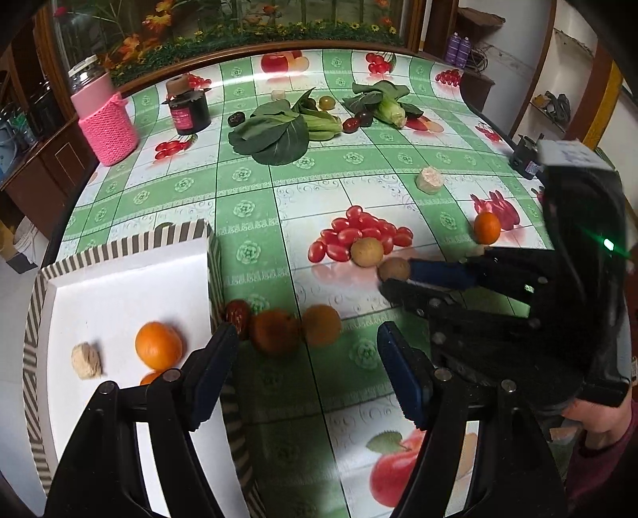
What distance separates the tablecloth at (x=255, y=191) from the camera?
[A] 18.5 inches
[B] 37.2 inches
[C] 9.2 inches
[C]
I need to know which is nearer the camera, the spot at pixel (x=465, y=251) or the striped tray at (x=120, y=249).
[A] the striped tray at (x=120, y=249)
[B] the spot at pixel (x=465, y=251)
[A]
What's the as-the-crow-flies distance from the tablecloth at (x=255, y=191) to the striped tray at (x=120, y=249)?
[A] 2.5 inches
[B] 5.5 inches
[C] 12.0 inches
[B]
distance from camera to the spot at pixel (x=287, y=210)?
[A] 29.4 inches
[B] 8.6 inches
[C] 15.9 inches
[B]
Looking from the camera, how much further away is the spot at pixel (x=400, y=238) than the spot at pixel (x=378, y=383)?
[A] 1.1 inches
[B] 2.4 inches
[B]
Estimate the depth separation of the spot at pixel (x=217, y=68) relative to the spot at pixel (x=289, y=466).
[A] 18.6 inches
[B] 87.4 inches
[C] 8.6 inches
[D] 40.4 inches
[C]
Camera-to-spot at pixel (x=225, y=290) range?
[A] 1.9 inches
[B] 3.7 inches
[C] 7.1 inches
[C]
